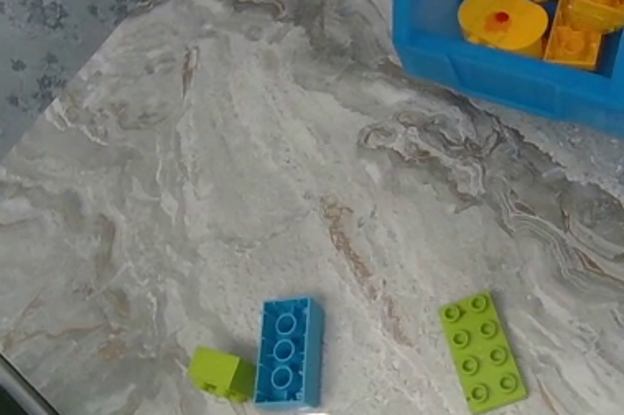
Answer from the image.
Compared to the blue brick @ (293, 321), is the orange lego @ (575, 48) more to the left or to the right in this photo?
right
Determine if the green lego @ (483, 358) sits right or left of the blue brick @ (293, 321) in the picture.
right
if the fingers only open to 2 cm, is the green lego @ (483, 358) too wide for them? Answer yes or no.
yes
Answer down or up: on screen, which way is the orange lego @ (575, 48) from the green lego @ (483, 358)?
up
